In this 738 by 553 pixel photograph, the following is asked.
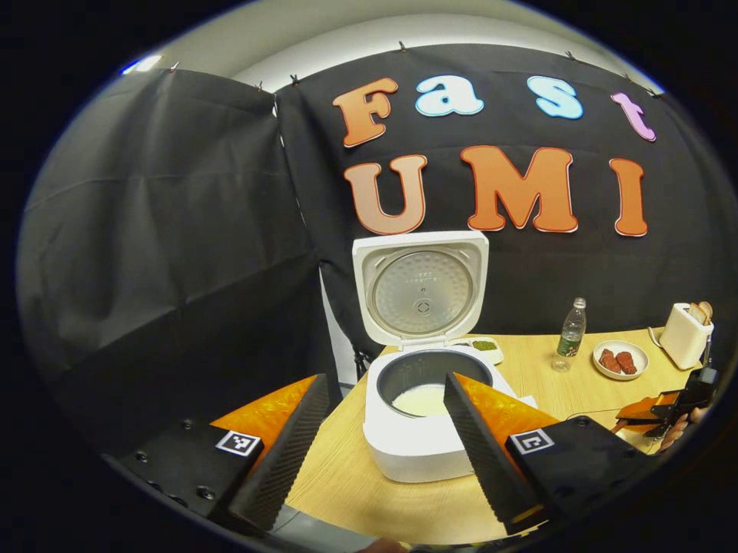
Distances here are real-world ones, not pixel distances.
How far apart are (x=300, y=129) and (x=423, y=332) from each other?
3.686 ft

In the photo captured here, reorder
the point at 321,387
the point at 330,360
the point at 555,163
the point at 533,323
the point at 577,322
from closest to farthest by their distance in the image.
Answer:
the point at 321,387 → the point at 577,322 → the point at 555,163 → the point at 533,323 → the point at 330,360

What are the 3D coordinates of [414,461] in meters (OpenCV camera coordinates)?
(0.053, 0.264, 0.220)

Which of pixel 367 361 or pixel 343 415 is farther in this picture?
pixel 367 361

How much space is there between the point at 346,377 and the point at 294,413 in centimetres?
147.5

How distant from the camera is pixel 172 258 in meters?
0.466

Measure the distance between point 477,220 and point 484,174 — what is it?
0.566 ft

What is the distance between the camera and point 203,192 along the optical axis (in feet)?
1.897

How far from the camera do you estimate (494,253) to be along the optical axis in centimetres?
72.1

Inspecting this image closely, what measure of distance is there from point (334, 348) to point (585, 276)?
1257mm

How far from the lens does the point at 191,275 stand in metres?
0.516

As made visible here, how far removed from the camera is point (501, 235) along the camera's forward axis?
2.262 feet

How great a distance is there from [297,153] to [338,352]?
1.204 meters

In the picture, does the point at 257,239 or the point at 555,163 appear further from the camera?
the point at 257,239

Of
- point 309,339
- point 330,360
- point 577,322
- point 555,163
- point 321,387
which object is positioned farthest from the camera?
point 330,360

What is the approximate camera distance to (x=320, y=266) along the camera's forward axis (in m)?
1.145

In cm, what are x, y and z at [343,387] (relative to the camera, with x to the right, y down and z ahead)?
(-18.6, 87.0, 153.7)

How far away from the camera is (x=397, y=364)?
47.7cm

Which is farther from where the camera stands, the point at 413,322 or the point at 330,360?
the point at 330,360

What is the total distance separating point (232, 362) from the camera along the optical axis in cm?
61.9

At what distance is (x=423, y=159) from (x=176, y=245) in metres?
0.808

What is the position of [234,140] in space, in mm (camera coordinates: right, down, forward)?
(-525, -596, 707)

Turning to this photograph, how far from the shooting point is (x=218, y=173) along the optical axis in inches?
25.05
